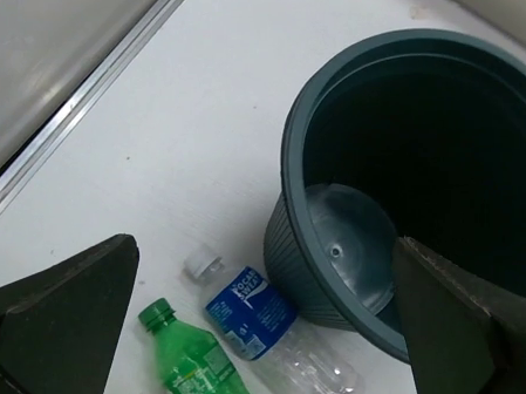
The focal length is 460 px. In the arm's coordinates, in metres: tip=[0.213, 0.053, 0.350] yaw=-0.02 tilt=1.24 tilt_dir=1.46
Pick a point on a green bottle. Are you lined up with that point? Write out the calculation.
Green bottle: at (197, 372)
Spot straight below the gripper: (189, 323)
Error right in the picture ≈ 0.006 m
Error up in the picture ≈ -0.045 m
Picture right, in the arm's axes = (cos(yaw), sin(yaw)) = (cos(-0.02), sin(-0.02)) = (1.000, -0.020)
Picture up, in the arm's axes = (-sin(yaw), cos(yaw)) = (0.020, 1.000)
Move = error right × picture right + error up × picture up = 0.006 × (1.000, -0.020) + (-0.045) × (0.020, 1.000) = (0.005, -0.045) m
Goal = tip + move = (0.213, 0.053) + (0.005, -0.045) = (0.218, 0.008) m
Length of the move = √(0.005² + (-0.045)²) = 0.045 m
Lined up (within 0.02 m)? 0.045 ≥ 0.02, so no
